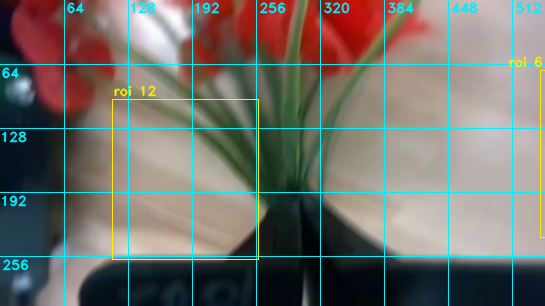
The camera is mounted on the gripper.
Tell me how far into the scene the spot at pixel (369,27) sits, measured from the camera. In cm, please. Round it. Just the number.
10

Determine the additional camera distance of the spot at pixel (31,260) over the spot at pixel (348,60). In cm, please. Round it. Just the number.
3

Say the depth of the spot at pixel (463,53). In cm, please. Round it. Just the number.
10

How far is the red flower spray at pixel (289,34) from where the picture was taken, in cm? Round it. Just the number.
10

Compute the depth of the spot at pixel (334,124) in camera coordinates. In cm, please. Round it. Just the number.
12

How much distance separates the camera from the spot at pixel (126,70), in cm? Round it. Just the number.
12

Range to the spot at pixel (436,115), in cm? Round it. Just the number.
11

